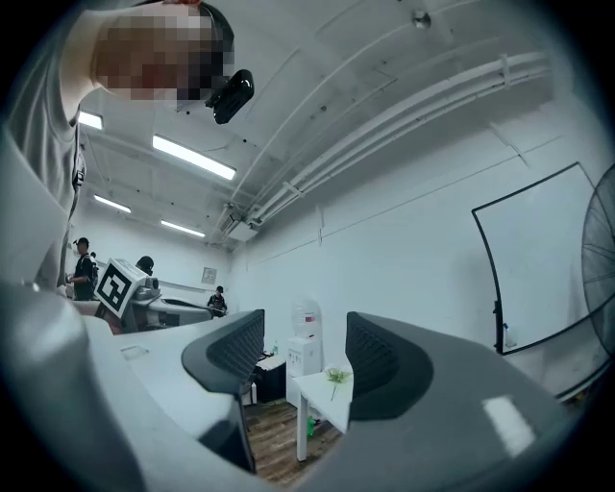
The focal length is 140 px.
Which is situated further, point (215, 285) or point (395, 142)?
point (215, 285)

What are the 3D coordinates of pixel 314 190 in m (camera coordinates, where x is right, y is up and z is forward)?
(0.120, 0.877, 2.348)

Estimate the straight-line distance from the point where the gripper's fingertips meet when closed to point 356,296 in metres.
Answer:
1.411

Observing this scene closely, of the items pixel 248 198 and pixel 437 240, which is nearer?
pixel 437 240

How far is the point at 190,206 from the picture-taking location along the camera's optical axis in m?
2.987

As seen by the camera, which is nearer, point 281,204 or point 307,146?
point 307,146

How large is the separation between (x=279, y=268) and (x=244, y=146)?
2.141m

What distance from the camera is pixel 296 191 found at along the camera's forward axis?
185.1 centimetres

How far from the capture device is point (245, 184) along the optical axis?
278.9cm

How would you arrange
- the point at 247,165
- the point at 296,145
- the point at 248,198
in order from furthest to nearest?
the point at 248,198 → the point at 247,165 → the point at 296,145

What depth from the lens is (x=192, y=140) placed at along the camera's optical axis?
1.727 m

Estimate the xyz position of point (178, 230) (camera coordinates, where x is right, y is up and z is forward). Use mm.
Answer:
(-3941, 396, 3567)

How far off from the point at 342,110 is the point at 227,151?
6.368 feet

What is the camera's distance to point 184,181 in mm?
2310

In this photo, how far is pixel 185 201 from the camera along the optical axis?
2822mm

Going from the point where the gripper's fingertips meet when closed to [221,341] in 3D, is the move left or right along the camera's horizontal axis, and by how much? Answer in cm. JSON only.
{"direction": "left", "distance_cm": 3.5}

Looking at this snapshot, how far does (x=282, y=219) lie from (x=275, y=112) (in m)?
1.828

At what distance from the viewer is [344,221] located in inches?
67.09

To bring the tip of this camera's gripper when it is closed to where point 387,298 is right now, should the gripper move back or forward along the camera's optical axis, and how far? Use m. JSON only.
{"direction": "forward", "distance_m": 1.012}

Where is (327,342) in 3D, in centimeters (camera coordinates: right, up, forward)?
(21.5, -109.1, 140.5)

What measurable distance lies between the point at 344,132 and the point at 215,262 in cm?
506.2

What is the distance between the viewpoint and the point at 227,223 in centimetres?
292.9

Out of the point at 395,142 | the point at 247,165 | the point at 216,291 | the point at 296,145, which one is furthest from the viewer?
the point at 216,291

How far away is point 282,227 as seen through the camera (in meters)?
2.755

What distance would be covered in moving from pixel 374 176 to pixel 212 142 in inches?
98.89

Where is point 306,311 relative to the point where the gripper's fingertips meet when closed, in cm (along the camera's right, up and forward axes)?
(-0.9, -69.8, 139.2)

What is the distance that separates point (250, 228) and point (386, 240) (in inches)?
104.75
